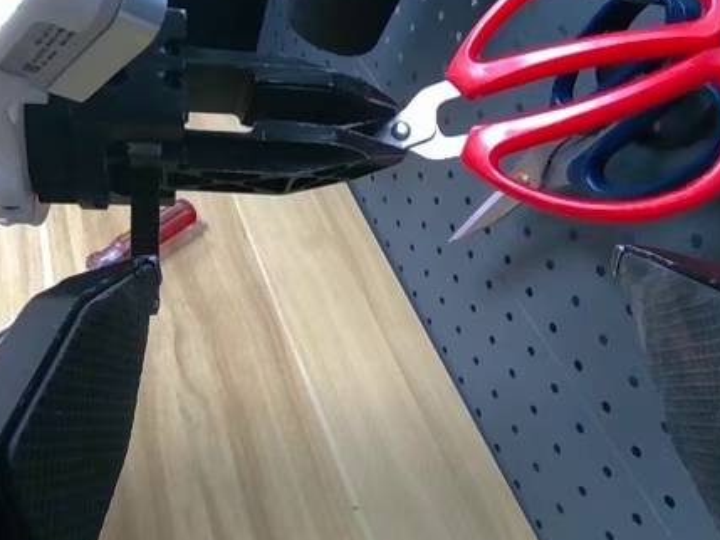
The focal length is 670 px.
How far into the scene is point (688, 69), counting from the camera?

20.4 centimetres

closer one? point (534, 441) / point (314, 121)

Point (314, 121)

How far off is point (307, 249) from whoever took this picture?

49.5 centimetres

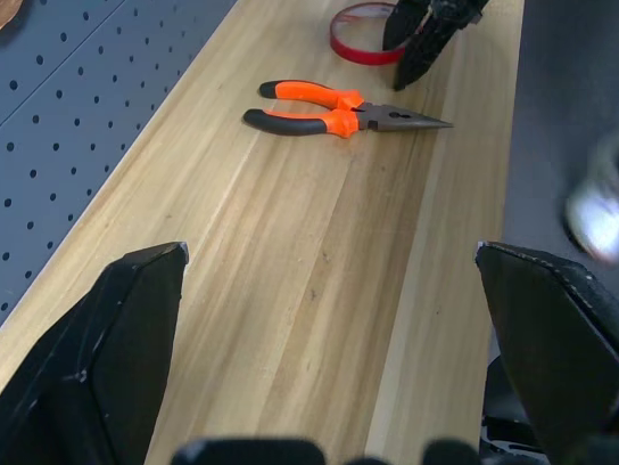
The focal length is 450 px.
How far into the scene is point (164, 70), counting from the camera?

37.9 centimetres

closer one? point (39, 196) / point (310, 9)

Point (39, 196)

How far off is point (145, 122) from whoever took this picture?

37.0 centimetres

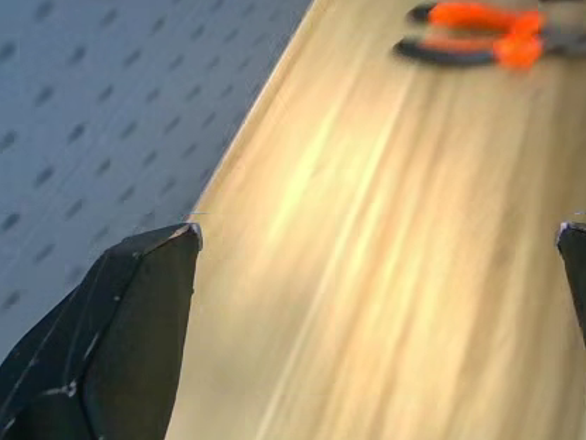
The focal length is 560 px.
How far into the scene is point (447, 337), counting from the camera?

27.2 centimetres

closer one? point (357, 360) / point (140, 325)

Point (140, 325)

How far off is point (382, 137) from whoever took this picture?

34.4 centimetres

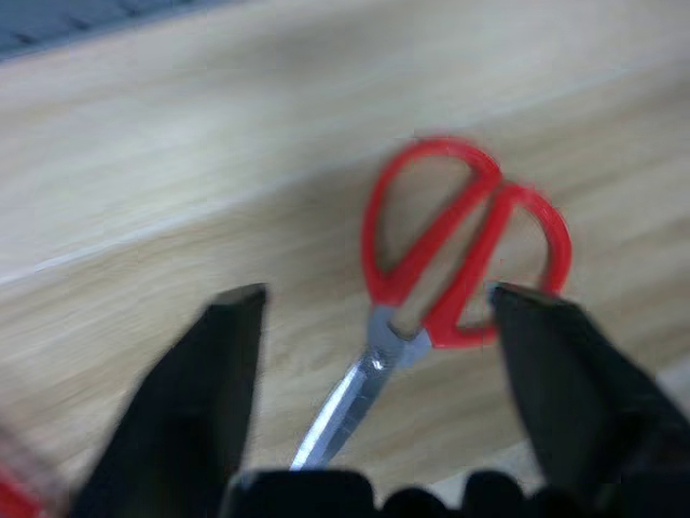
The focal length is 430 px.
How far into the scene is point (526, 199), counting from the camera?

18.9 centimetres

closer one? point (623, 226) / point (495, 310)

Point (495, 310)

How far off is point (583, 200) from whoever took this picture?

19.4 centimetres

